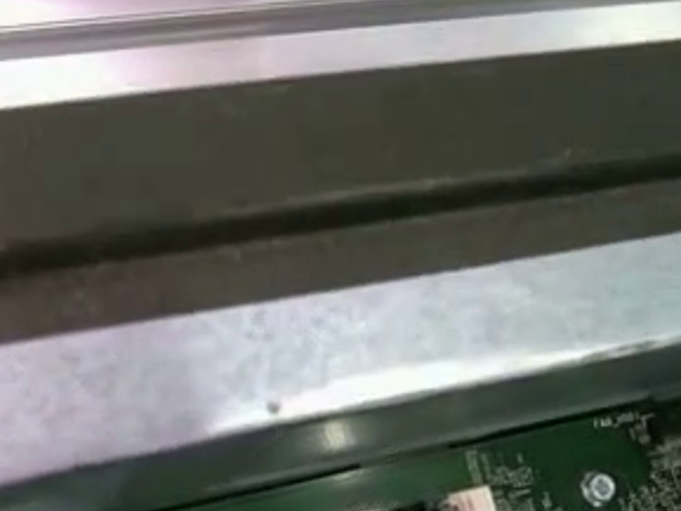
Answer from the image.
> Compare the spot at (418, 340) with the spot at (422, 488): which one is closer to the camera?
spot at (418, 340)
> For the spot at (121, 43) and the spot at (547, 413), which is farther from the camera?
spot at (121, 43)
> How far away from the viewer does the spot at (453, 48) sit (millimetres)? Number only.
278
> Give me the range from the camera to the spot at (422, 27). Report lengths in millimetres. Number only.
279
> How much distance lies between the spot at (422, 27) and the spot at (203, 342), point to point (millimetres)? Number only.
244
> The spot at (547, 413) is how far from the spot at (418, 340) (millimetres)? Number only.
167
